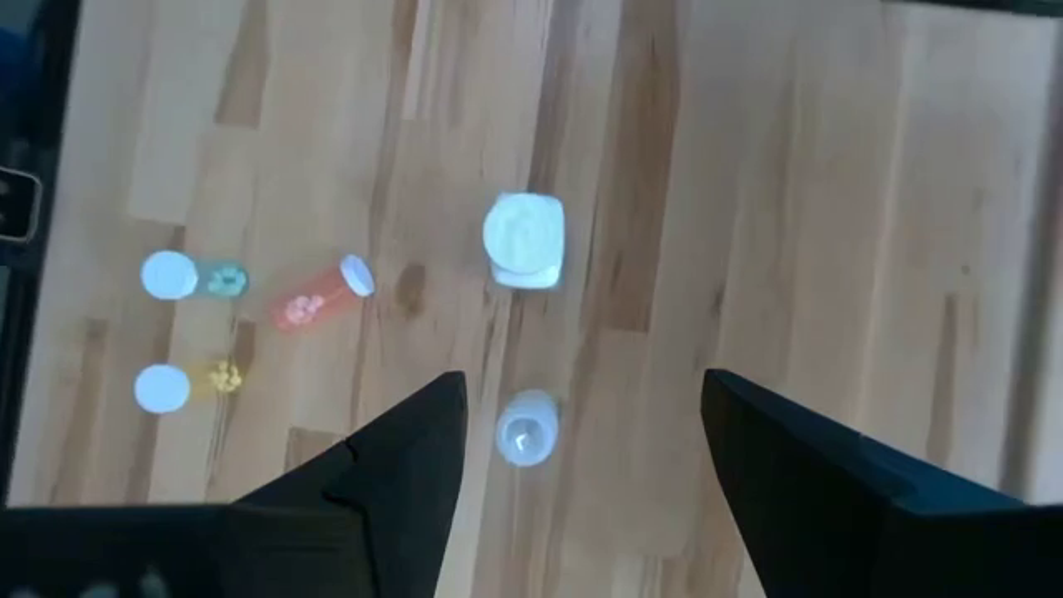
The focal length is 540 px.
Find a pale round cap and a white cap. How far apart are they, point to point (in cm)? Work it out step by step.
Pale round cap: pixel (356, 273), depth ≈ 32.3 cm
White cap: pixel (163, 387), depth ≈ 30.7 cm
Difference in the image plane ≈ 12.6 cm
Depth difference = 32.3 − 30.7 = 1.6 cm
Total distance = √(difference in the image plane² + depth difference²) = √(12.6² + 1.6²) = 12.7 cm
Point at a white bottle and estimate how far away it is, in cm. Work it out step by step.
Pixel: (529, 426)
Edge pixels: (497, 428), (558, 428)
Span in pixels = 558 − 497 = 61 px
Physical span ≈ 3.3 cm
Depth = focal length × physical span ÷ span in pixels = 540 × 3.3 ÷ 61 = 29.2 cm
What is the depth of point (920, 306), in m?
0.335
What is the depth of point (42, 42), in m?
0.352
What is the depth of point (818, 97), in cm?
33.7
